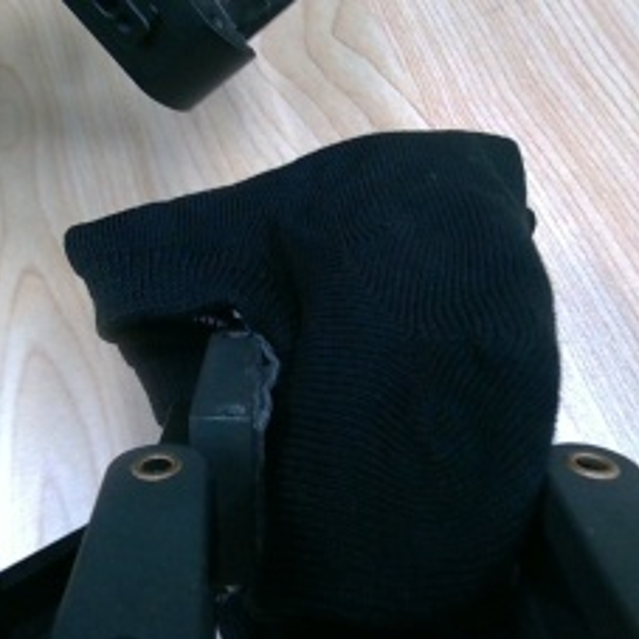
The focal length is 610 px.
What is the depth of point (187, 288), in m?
0.082
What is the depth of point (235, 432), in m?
0.073
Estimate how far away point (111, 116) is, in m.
0.208
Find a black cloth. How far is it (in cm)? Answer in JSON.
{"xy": [367, 254], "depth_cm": 7.9}
